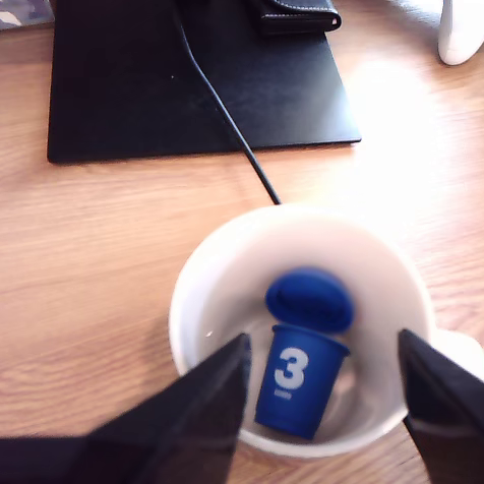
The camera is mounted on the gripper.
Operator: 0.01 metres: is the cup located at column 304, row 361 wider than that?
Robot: Yes
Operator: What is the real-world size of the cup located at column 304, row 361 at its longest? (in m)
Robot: 0.035
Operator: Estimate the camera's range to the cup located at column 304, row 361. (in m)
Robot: 0.165
